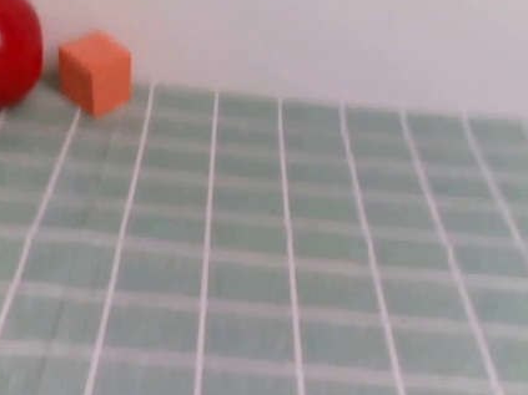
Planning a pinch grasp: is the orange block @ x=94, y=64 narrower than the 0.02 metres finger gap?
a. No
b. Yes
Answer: a
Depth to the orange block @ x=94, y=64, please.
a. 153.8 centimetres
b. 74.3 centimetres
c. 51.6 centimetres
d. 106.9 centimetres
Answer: c
